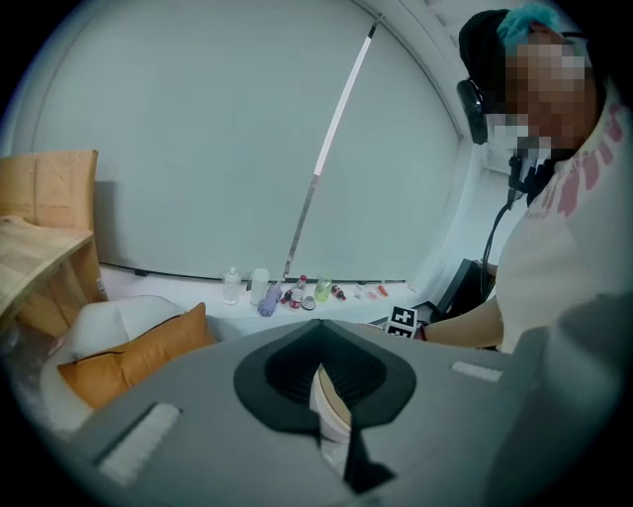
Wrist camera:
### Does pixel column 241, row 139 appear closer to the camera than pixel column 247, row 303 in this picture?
Yes

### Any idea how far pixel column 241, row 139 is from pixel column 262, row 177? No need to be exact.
19 centimetres

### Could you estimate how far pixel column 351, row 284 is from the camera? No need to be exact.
132 centimetres

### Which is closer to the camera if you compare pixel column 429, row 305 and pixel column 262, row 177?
Pixel column 262, row 177

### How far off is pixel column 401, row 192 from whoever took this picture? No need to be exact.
103 centimetres

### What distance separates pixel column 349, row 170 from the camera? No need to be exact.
77 centimetres

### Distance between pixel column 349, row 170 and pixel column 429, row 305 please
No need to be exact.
283 centimetres

